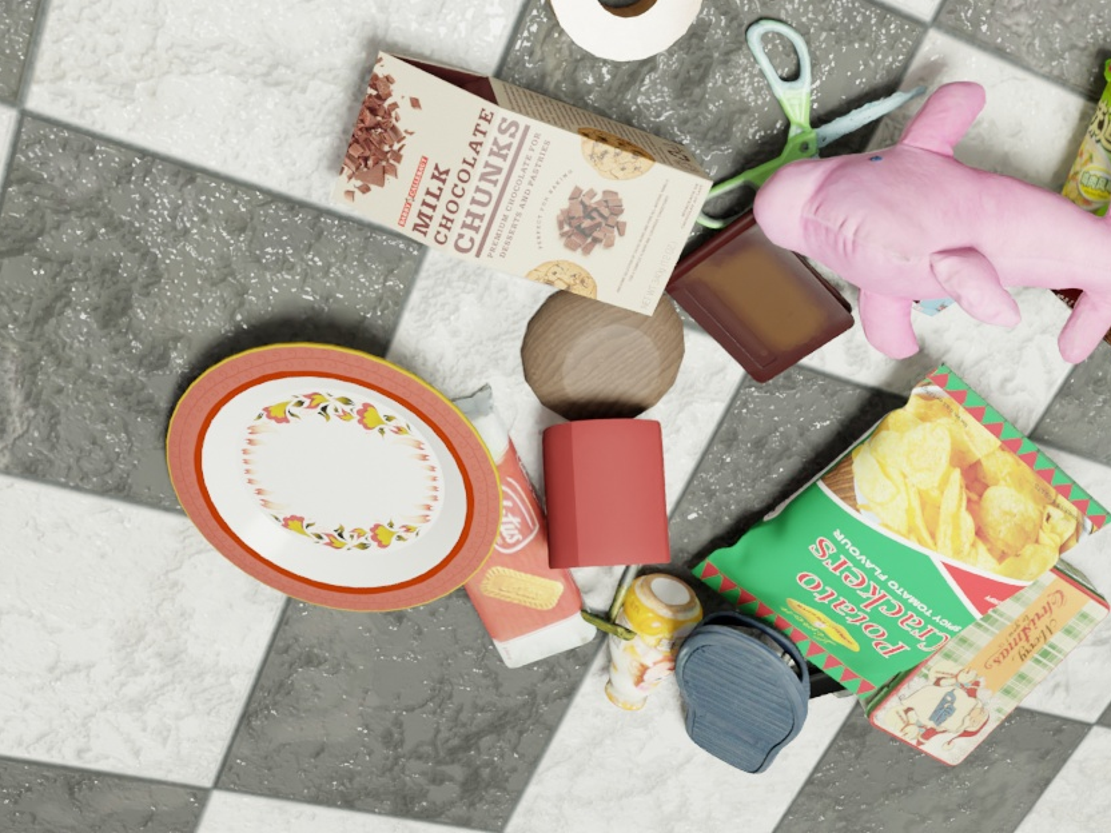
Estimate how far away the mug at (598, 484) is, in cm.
85.6
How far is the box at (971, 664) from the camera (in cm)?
103.7
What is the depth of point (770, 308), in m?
0.831
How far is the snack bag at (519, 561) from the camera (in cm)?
89.4
